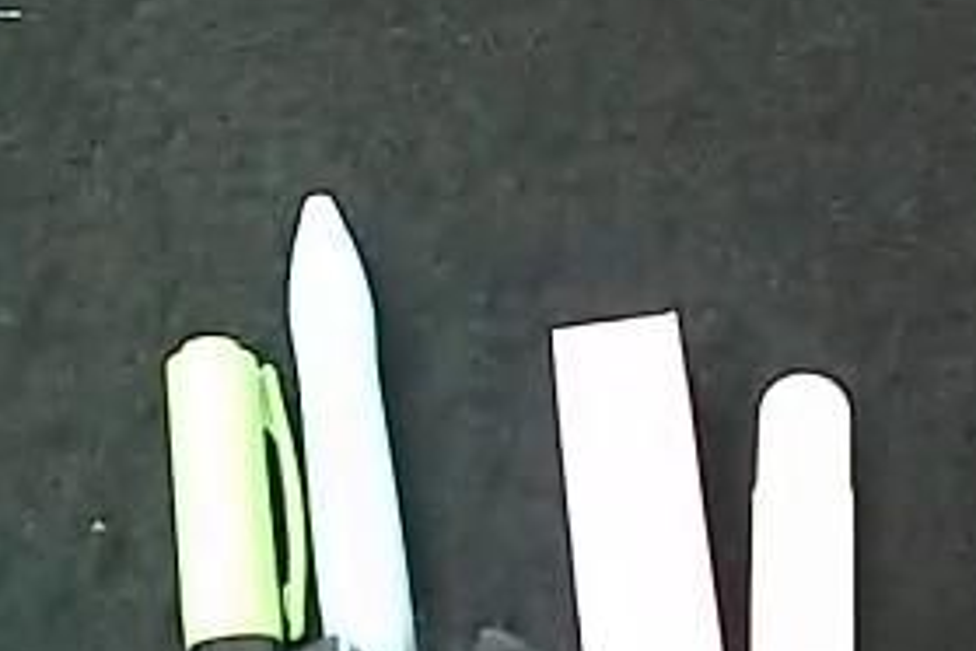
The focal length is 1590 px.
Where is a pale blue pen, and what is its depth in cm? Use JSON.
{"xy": [355, 414], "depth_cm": 20.0}
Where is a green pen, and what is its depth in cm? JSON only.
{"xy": [232, 509], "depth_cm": 19.9}
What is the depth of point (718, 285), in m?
0.213
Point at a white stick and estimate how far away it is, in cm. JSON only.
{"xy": [802, 593], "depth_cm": 19.5}
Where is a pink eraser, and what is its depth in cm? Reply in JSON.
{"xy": [638, 523], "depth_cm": 19.6}
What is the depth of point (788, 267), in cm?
21.3
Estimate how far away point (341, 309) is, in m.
0.206
